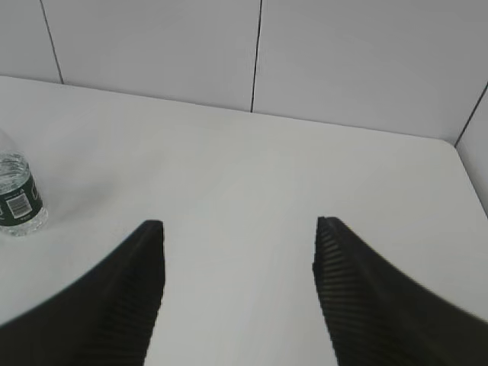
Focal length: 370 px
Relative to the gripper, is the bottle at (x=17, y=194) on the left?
yes
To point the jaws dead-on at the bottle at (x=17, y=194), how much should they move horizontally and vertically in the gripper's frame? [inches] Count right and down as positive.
-10.1, 5.4
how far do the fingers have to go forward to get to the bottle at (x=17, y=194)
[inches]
11.7
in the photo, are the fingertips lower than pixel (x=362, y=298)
no
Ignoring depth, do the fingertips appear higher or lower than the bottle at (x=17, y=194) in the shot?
lower
